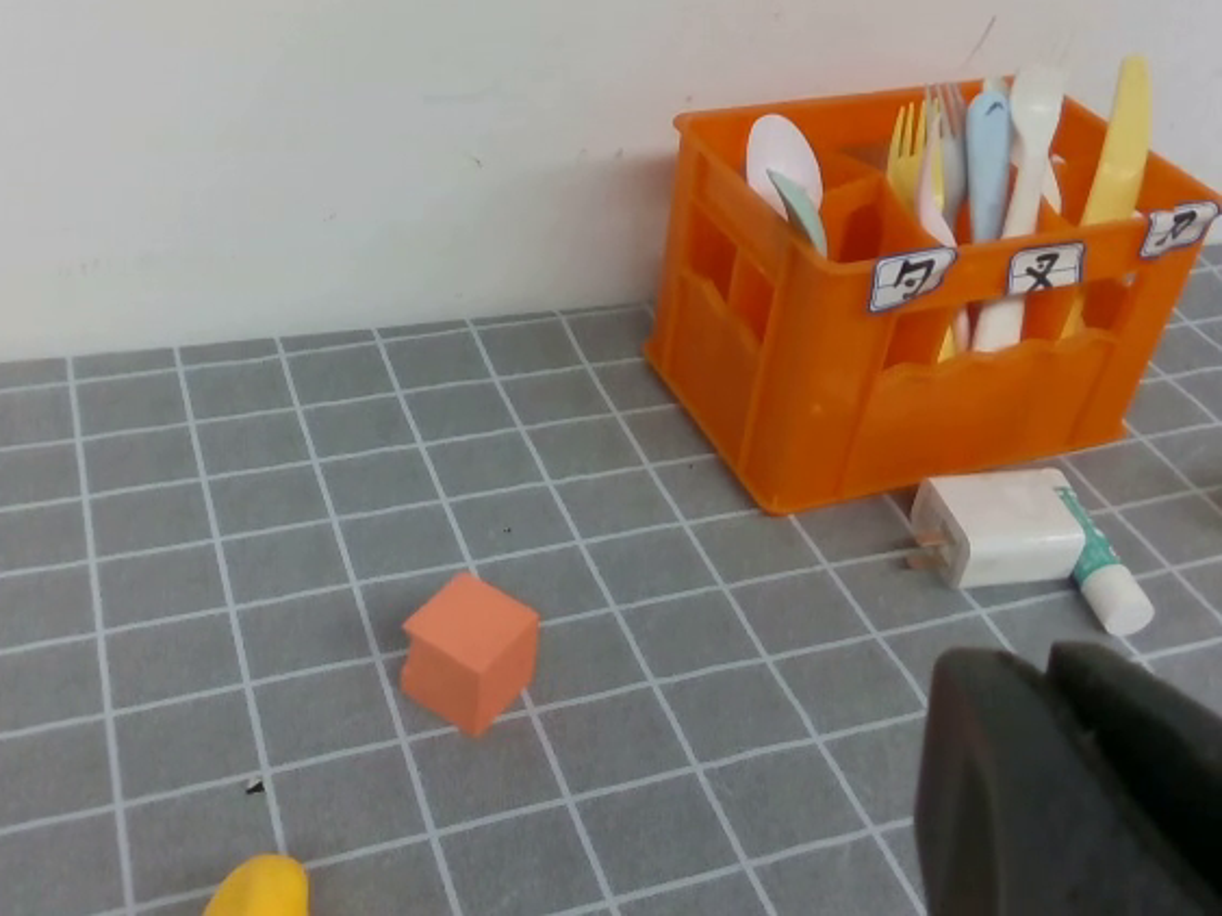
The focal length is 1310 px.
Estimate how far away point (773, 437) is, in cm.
57.1
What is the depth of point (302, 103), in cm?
60.6
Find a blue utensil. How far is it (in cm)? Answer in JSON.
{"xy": [988, 118], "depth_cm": 57.2}
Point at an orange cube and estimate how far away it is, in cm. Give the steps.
Pixel: (472, 660)
Edges: (432, 708), (503, 594)
Apparent size = √((503 - 432)² + (708 - 594)²) = 134 px
Real size ≈ 5.0 cm
Distance from the camera = focal length × real size / apparent size = 1310 × 5.0 / 134 = 48.9 cm
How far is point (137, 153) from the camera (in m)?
0.60
